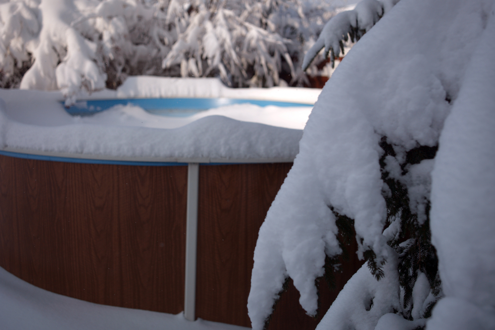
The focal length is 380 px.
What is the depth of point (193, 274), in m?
2.623
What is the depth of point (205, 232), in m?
2.591
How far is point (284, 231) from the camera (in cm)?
160.9
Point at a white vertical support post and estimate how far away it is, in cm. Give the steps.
Pixel: (191, 241)
Edges: (188, 320), (193, 163)
Apparent size = √((193 - 188)² + (320 - 163)²) = 157 px
Actual size ≈ 108.0 cm
Distance from the camera = focal length · actual size / apparent size = 380 · 108.0 / 157 = 261.4 cm
